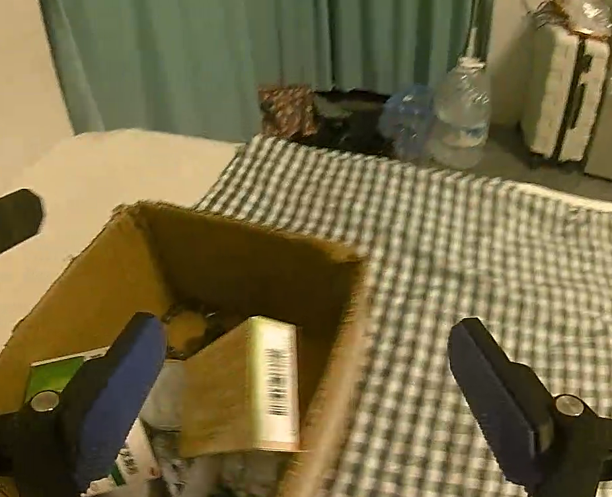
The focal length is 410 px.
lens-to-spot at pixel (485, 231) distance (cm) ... 47.3
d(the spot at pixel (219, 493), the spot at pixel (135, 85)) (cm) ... 96.2
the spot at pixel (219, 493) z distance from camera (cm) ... 24.9
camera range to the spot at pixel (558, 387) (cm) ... 33.2
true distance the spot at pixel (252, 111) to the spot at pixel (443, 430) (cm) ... 134.7
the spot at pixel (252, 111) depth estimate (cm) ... 144.6
